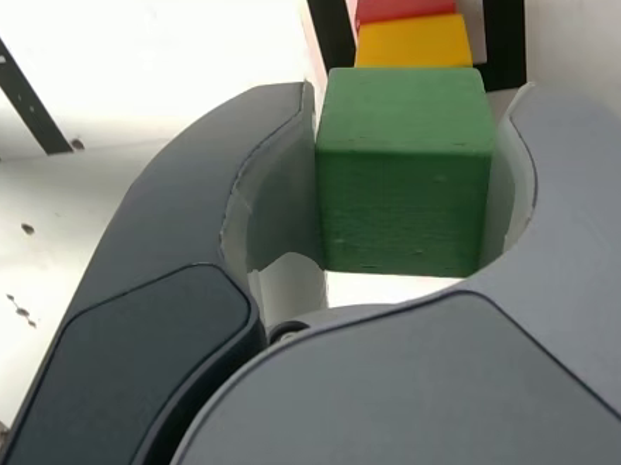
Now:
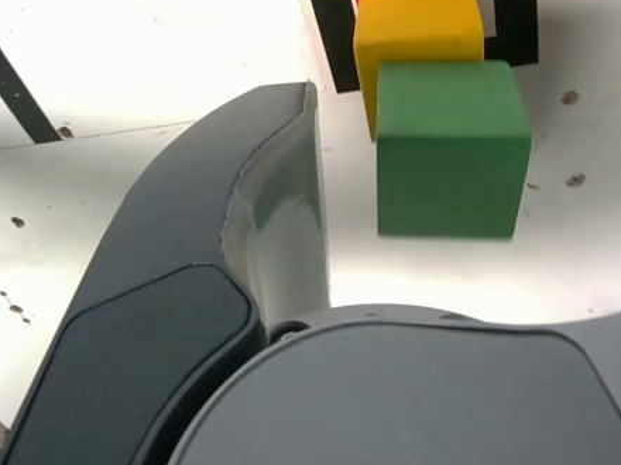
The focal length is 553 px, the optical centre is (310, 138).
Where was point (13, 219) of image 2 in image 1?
[23, 226]
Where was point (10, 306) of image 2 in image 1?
[17, 309]
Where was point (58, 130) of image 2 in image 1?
[70, 142]
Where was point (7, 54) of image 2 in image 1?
[24, 70]
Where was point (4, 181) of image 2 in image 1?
[16, 189]
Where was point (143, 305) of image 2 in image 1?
on the gripper
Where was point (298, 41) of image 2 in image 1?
[301, 63]
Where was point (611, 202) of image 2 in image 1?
hidden
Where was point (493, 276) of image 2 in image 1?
hidden
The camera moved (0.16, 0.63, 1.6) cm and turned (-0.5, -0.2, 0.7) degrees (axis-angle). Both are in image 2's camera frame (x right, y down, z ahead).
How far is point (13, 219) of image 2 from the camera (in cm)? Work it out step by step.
In image 1: (23, 226)
Lens distortion: small
Without the rotation = (23, 226) rotated by (0.5, 0.2, -0.7) degrees = (27, 224)
Shift in x = 27 - 13 = 14 px
Pixels from centre = 27 - 310 = -283 px
Depth = (focal length × move right - pixels from centre × move ahead) / shift = (553 × 0.16 - (-283) × 1.6) / 14 = (88.48 - (-452.8)) / 14 = 541.28 / 14 = 38.7 cm
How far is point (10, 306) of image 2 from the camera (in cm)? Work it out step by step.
In image 1: (17, 309)
Lens distortion: small
Without the rotation = (17, 309) rotated by (0.5, 0.2, -0.7) degrees = (22, 307)
Shift in x = 22 - 10 = 12 px
Pixels from centre = 22 - 310 = -288 px
Depth = (focal length × move right - pixels from centre × move ahead) / shift = (553 × 0.16 - (-288) × 1.6) / 12 = (88.48 - (-460.8)) / 12 = 549.28 / 12 = 45.8 cm
